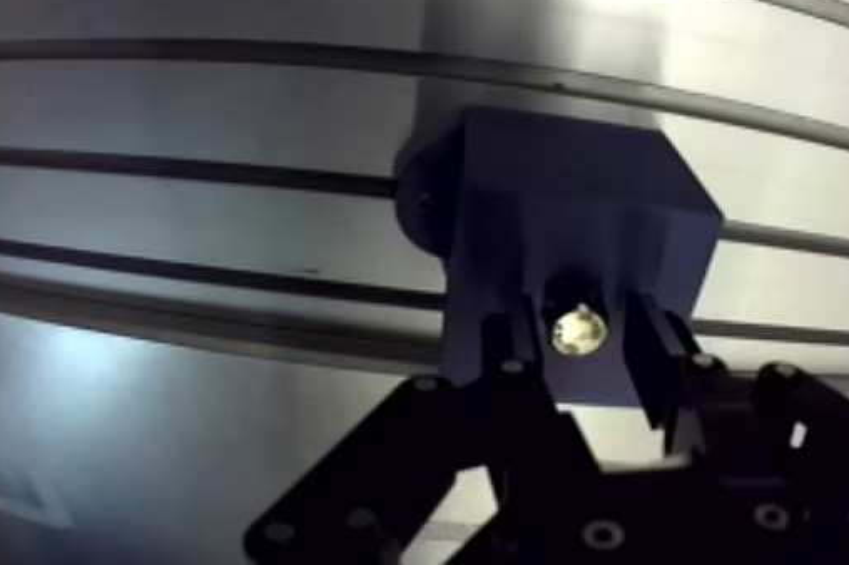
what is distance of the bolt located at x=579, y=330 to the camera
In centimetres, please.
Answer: around 17.4 cm
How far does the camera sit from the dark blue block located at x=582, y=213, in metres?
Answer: around 0.169 m
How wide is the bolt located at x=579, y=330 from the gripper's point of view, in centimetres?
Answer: around 1.5 cm
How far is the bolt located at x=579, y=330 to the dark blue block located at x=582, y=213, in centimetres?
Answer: around 3.2 cm
